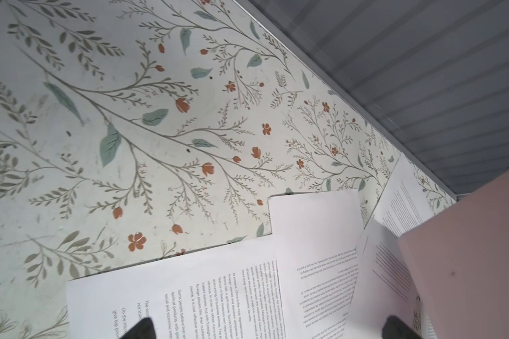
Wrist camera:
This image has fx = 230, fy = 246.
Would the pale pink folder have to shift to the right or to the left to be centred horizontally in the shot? Left.
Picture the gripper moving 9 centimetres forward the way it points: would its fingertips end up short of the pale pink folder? Yes.
